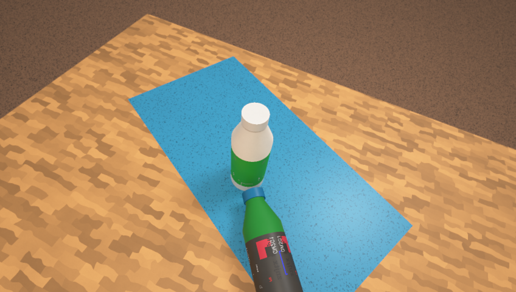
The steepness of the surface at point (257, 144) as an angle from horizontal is 67°.
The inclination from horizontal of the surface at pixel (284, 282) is 7°.
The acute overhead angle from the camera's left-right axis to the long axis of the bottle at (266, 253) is 75°.
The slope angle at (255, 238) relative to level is 34°.
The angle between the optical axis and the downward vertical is 34°.
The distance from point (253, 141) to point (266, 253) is 4.9 inches.
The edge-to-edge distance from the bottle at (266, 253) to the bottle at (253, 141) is 0.5 inches.
